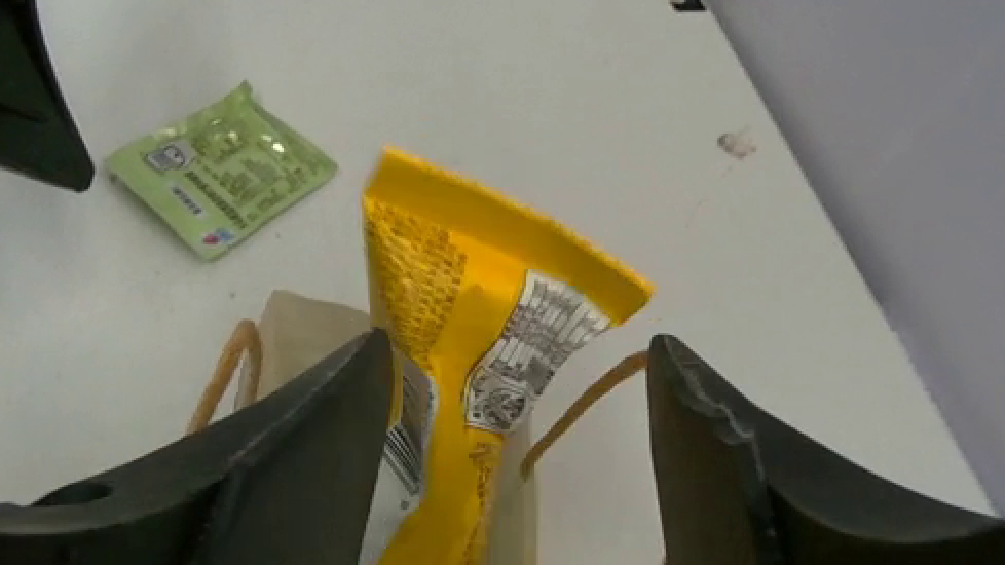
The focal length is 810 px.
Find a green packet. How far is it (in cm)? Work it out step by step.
Position in the image: (218, 171)
Endpoints: (155, 212), (282, 124)
Size in the image = sqrt((282 - 155)**2 + (212 - 124)**2) = 155 px
Actual size ~ 9.7 cm
Distance from the camera = focal length * actual size / size in the image = 810 * 9.7 / 155 = 50.7 cm
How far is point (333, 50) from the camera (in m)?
0.582
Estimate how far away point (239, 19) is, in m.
0.572
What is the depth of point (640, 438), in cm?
47.9
